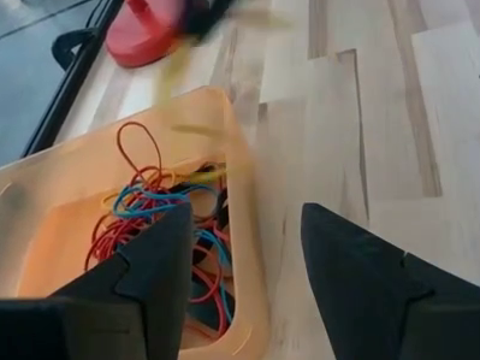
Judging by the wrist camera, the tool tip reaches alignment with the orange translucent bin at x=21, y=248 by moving down.
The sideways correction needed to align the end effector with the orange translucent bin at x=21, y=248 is 198 millimeters to the left.
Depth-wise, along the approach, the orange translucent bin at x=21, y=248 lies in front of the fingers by 226 millimeters.
